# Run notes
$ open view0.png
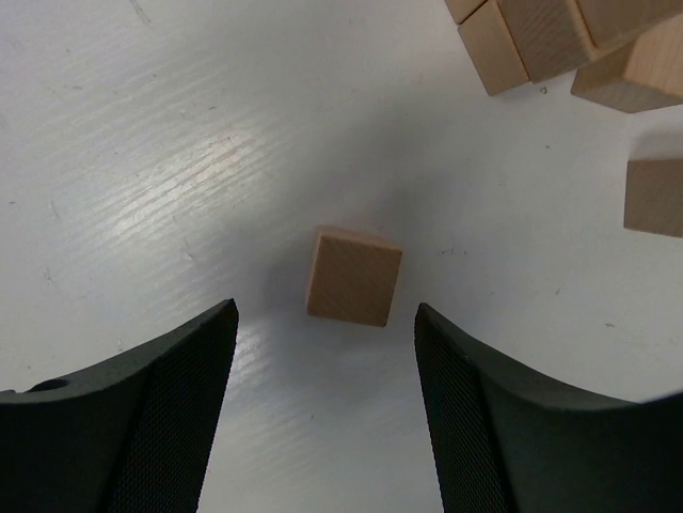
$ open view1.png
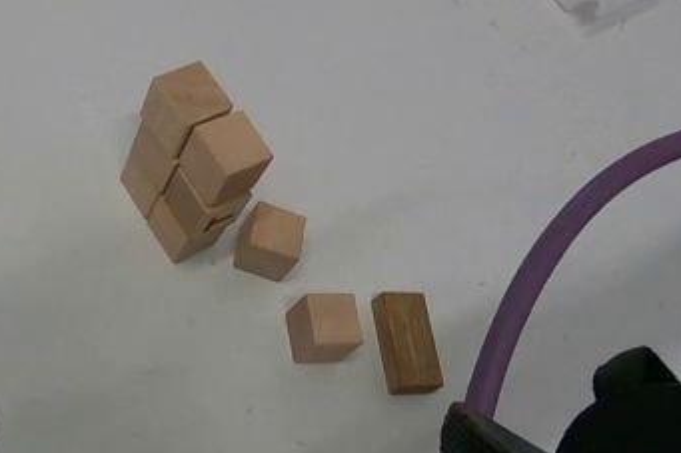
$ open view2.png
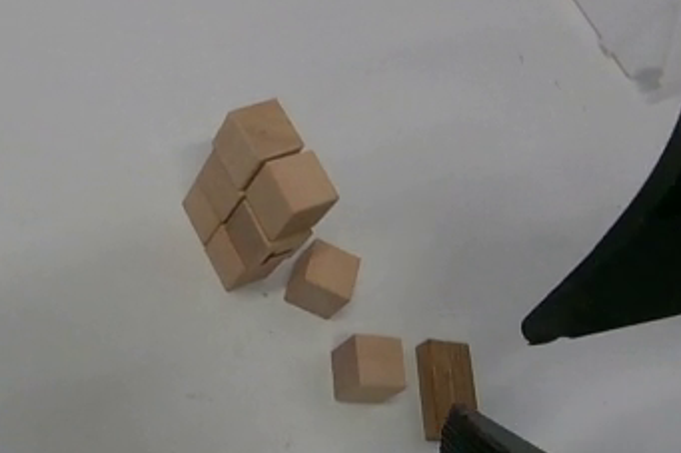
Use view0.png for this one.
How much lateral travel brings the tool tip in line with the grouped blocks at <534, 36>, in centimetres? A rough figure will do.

Right 6 centimeters

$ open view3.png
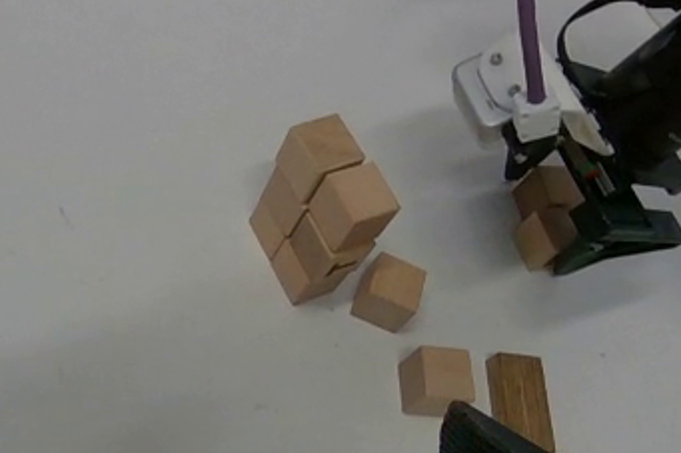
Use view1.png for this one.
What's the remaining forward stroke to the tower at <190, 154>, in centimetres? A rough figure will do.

Approx. 22 centimeters

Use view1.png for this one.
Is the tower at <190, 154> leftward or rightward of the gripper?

Left

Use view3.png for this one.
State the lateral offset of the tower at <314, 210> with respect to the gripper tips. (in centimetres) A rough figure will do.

Right 4 centimeters

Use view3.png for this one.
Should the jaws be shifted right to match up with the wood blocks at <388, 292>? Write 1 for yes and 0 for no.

1

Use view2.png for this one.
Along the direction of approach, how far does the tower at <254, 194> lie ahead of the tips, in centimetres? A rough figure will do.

Approx. 22 centimeters

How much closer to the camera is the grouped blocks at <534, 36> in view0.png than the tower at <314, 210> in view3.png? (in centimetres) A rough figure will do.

28 centimeters

